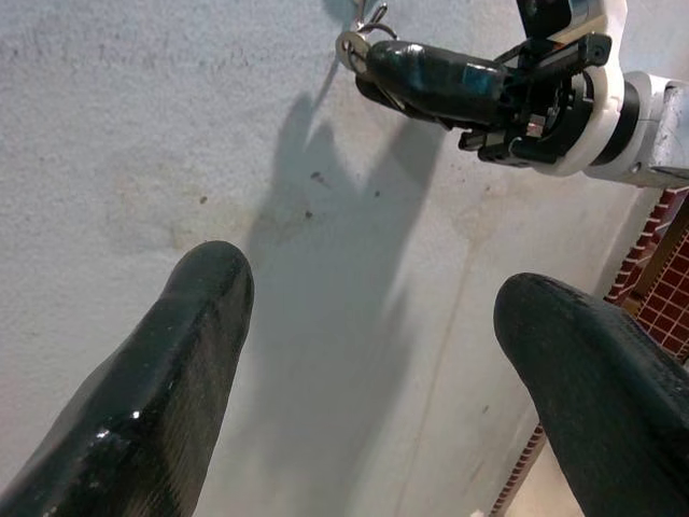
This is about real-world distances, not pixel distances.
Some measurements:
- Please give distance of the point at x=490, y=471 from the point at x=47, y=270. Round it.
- 83 centimetres or so.
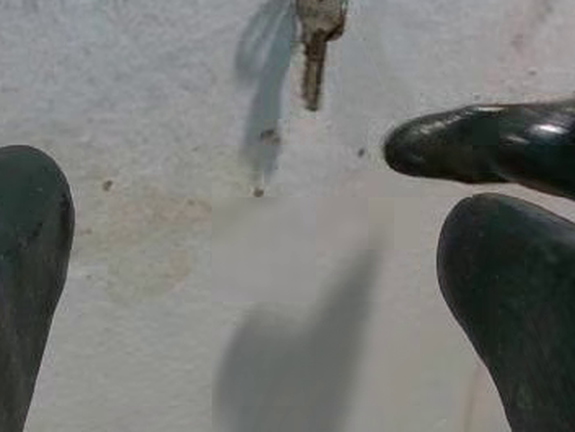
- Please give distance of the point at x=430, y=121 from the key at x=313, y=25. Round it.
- 10 centimetres or so.
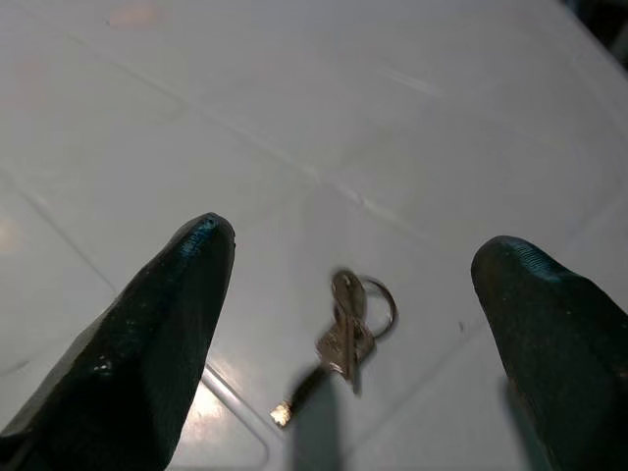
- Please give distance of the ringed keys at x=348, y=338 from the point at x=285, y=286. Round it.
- 4 centimetres or so.
